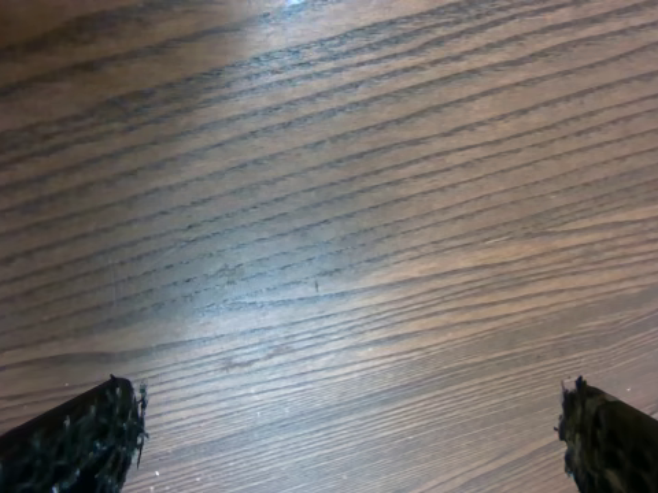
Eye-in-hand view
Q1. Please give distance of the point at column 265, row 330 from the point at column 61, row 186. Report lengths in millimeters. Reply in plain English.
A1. ~89 mm

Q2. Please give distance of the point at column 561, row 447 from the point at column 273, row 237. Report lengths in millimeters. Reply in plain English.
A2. ~264 mm

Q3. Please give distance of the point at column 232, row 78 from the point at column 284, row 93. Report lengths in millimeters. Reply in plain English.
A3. ~16 mm

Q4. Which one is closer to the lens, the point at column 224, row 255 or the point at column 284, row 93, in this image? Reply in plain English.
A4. The point at column 284, row 93 is nearer.

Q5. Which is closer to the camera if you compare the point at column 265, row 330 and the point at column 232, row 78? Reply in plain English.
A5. The point at column 232, row 78 is nearer.

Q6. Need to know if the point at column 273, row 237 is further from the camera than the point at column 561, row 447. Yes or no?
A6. no

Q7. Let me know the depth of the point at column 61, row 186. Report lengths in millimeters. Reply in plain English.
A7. I'd estimate 141 mm.

